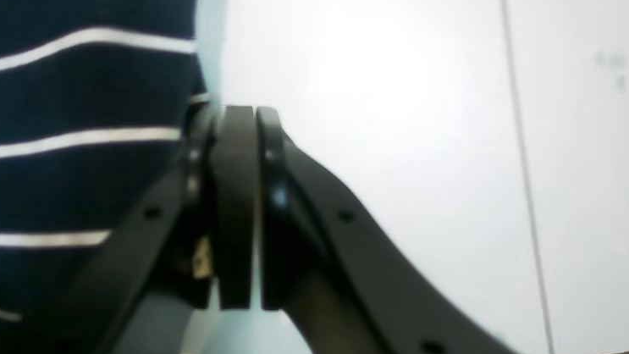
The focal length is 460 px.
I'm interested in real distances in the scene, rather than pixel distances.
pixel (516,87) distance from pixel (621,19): 0.043 meters
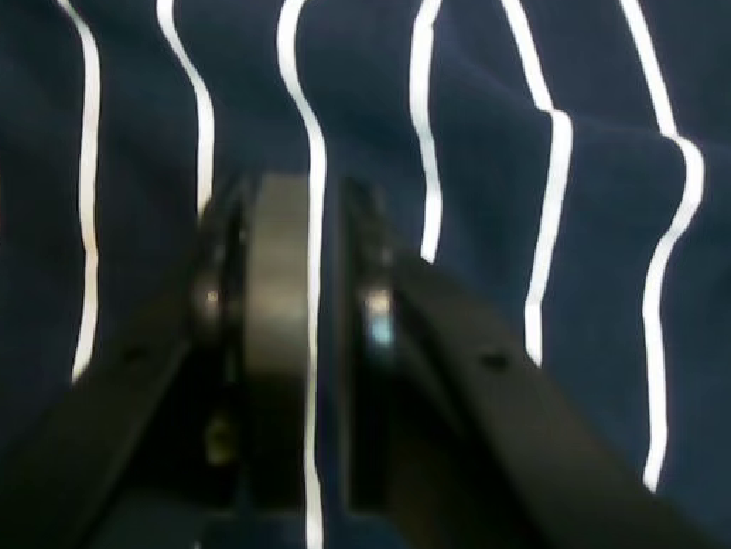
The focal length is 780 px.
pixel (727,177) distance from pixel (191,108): 0.116 meters
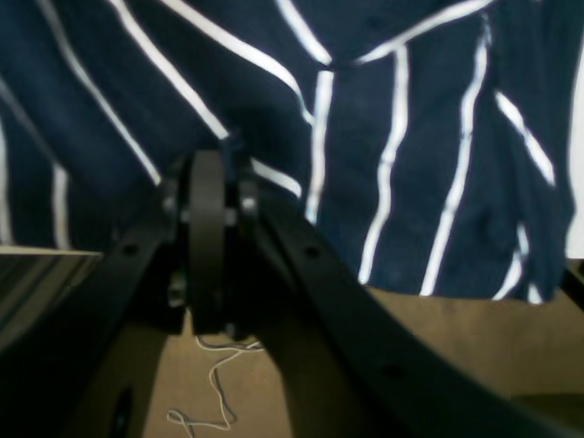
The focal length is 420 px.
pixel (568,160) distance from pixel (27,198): 0.215 meters
